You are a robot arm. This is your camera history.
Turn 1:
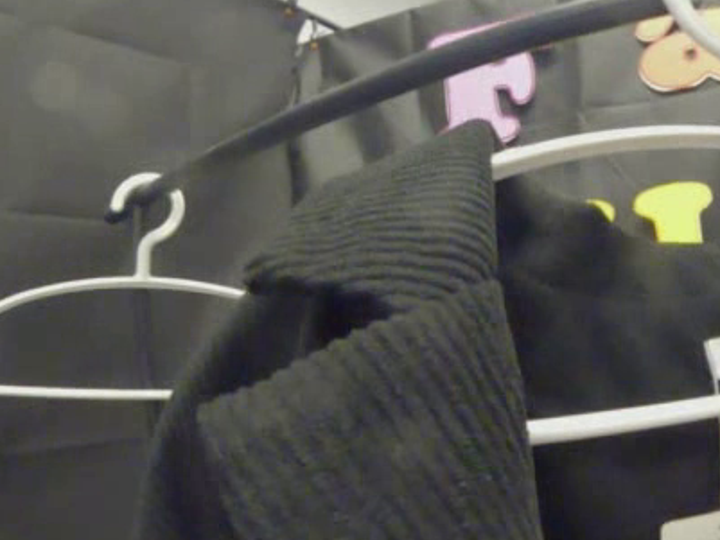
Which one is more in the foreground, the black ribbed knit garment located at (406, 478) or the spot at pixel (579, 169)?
I'd say the black ribbed knit garment located at (406, 478).
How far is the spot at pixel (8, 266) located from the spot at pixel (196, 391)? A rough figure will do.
They're about 813 millimeters apart.
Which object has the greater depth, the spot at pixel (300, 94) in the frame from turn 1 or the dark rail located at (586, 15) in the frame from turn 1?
That's the spot at pixel (300, 94) in the frame from turn 1.
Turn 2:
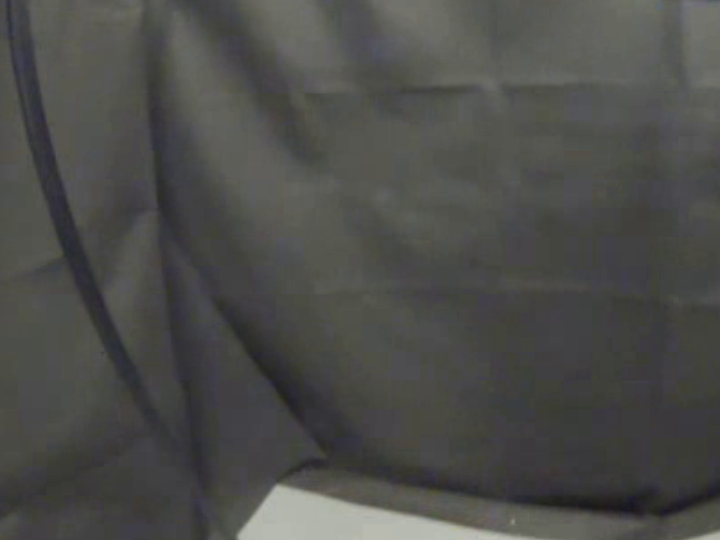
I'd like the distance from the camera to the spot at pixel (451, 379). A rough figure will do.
Its depth is about 978 millimeters.
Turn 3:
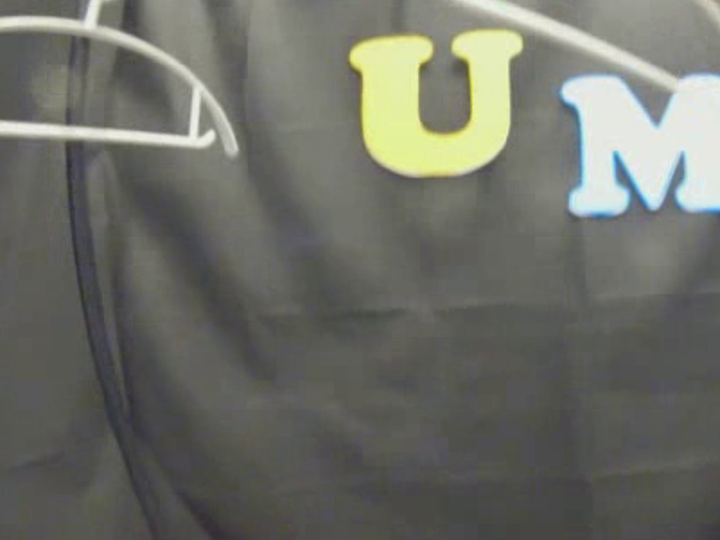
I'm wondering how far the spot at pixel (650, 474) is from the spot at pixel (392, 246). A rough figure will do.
About 453 millimeters apart.
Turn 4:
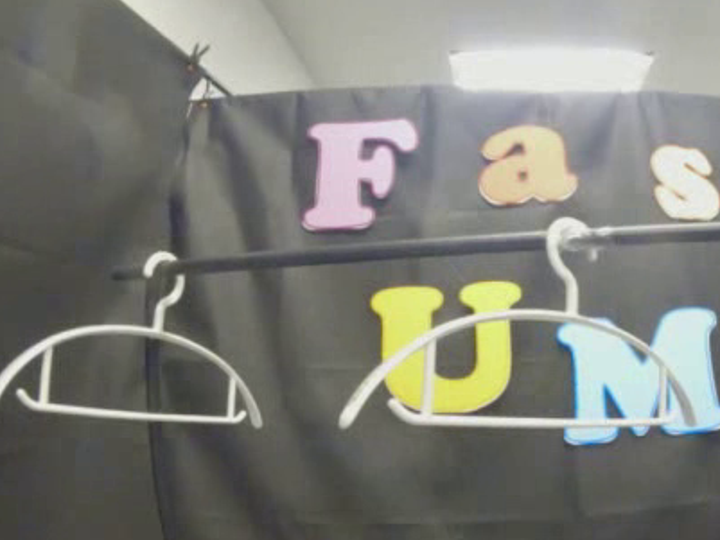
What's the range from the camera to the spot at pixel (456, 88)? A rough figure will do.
The camera is 1454 millimeters from the spot at pixel (456, 88).
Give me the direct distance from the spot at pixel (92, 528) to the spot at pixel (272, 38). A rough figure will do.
Close to 2299 millimeters.
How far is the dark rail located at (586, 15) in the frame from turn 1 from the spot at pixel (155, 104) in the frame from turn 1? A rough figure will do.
About 980 millimeters apart.
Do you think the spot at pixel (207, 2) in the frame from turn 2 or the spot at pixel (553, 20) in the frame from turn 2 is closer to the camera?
The spot at pixel (553, 20) in the frame from turn 2 is closest.
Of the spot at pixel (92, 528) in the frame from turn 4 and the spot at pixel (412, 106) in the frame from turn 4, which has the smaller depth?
The closer one is the spot at pixel (92, 528) in the frame from turn 4.
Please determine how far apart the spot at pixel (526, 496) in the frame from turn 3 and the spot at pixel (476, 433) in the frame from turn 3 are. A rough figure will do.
Around 121 millimeters, point to point.
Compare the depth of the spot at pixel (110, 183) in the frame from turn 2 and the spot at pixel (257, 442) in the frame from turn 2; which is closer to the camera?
The spot at pixel (110, 183) in the frame from turn 2 is closest.
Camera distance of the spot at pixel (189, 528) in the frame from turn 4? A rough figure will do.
Roughly 1134 millimeters from the viewpoint.
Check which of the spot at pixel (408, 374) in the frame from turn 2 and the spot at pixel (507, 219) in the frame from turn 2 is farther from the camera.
The spot at pixel (408, 374) in the frame from turn 2.
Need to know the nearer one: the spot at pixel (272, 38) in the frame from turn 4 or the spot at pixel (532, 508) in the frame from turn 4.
Going with the spot at pixel (532, 508) in the frame from turn 4.
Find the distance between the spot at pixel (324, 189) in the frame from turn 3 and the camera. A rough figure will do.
Roughly 629 millimeters.
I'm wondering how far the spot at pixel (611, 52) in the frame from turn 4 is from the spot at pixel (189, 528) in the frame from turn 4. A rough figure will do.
Best guess: 3009 millimeters.
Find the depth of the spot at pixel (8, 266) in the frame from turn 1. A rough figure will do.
It's roughly 766 millimeters from the lens.
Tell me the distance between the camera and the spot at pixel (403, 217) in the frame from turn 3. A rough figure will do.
618 millimeters.
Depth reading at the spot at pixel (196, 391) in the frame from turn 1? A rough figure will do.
It's about 134 millimeters away.
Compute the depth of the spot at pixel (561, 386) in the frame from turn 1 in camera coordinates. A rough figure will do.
177 millimeters.
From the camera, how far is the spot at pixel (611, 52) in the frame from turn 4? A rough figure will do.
Approximately 2641 millimeters.
